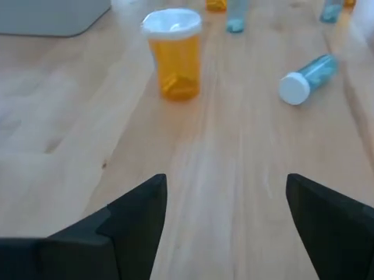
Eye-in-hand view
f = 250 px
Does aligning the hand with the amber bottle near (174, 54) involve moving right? no
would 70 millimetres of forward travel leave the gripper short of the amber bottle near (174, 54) yes
